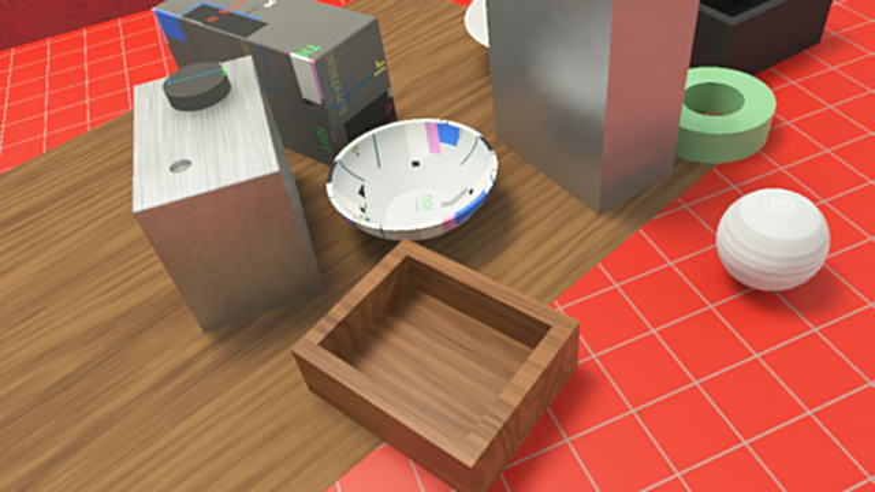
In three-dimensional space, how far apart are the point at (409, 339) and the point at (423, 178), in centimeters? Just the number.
11
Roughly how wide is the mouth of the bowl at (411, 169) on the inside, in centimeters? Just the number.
8
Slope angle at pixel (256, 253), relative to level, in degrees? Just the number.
90
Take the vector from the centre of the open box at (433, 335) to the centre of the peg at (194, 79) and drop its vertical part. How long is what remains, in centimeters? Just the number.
16
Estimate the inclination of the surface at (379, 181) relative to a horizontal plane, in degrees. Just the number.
44
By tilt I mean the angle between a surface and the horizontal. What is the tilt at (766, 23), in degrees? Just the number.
90
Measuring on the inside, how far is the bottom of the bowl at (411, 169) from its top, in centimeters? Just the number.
3
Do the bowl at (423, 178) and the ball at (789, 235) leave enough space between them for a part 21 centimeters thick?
nope
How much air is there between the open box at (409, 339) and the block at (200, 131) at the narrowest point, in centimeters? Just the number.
3
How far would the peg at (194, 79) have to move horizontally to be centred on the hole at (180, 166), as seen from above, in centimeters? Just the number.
5
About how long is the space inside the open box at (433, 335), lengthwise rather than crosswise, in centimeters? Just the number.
7
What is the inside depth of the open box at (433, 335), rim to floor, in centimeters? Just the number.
2
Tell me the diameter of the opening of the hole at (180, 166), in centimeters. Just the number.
1
